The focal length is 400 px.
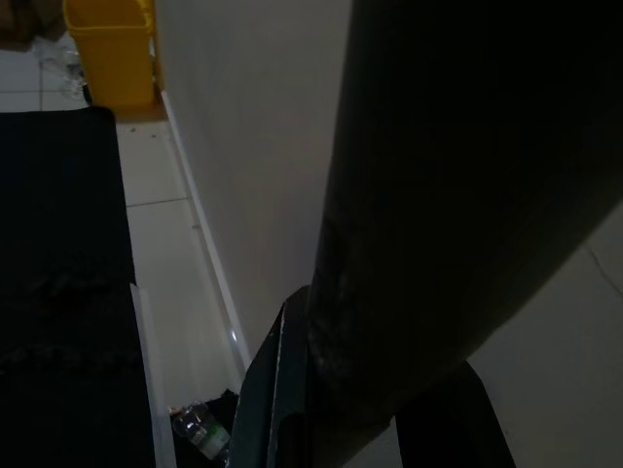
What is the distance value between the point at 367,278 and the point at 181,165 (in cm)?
99.5

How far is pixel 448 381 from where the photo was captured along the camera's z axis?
0.069 metres

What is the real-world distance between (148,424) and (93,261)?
36.2 cm

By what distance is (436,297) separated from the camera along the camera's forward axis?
6.1cm

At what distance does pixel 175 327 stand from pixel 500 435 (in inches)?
31.73

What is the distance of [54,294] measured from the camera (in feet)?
2.400

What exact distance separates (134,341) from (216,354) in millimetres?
157

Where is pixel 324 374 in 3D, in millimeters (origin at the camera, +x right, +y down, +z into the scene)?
(2, 25, 68)

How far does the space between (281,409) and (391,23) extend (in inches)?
2.32

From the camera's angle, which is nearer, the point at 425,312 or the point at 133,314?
the point at 425,312

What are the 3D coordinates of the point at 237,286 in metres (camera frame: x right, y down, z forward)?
(-0.133, 0.102, 0.698)

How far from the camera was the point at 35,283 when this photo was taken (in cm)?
78.2

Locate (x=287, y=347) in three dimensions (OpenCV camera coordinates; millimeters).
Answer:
(-4, 21, 69)

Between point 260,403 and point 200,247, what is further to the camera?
point 200,247

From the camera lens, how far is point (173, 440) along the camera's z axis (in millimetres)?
668

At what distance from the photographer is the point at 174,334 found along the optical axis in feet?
2.565

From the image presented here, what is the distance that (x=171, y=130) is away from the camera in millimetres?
1039

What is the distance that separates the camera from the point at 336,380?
0.220 ft

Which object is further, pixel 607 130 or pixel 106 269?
pixel 106 269

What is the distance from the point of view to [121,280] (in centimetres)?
82.5
